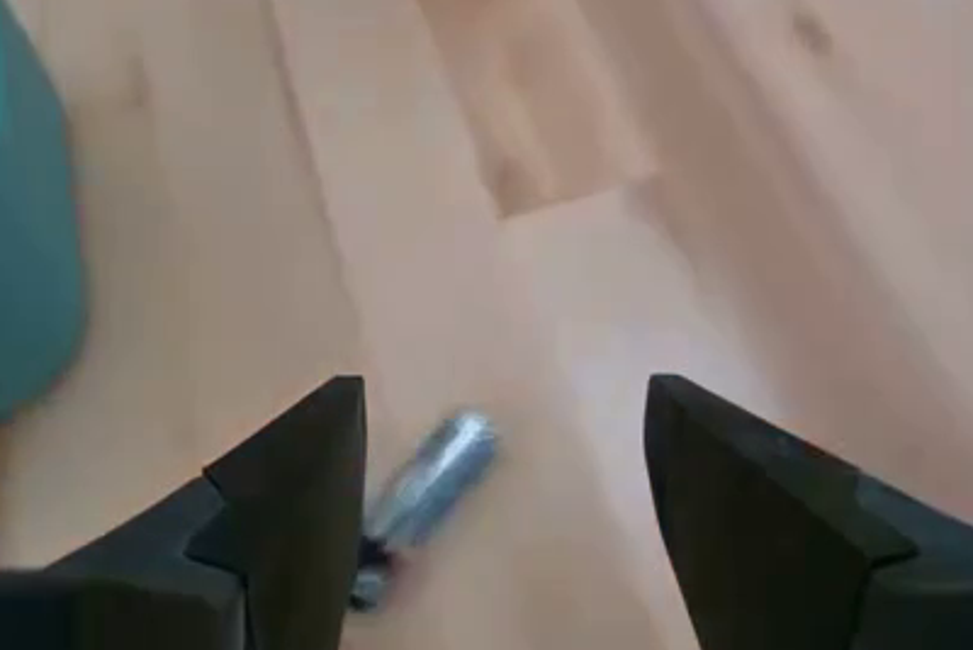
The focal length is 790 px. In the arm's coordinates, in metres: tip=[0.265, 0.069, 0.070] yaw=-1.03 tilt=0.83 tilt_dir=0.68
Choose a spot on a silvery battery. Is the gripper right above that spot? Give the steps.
Silvery battery: at (429, 480)
Where the gripper would land: (528, 507)
Offset right in the image ≈ -0.022 m
Offset up in the image ≈ 0.005 m
Image right, in the arm's axes = (cos(yaw), sin(yaw)) = (cos(-1.03), sin(-1.03)) = (0.515, -0.857)
Image up, in the arm's axes = (-sin(yaw), cos(yaw)) = (0.857, 0.515)
Move = offset right × image right + offset up × image up = -0.022 × (0.515, -0.857) + 0.005 × (0.857, 0.515) = (-0.007, 0.021) m
Target = tip + move = (0.265, 0.069) + (-0.007, 0.021) = (0.258, 0.090) m
Distance to move = √((-0.007)² + 0.021²) = 0.022 m
Lined up (within 0.02 m)? 0.022 ≥ 0.02, so no
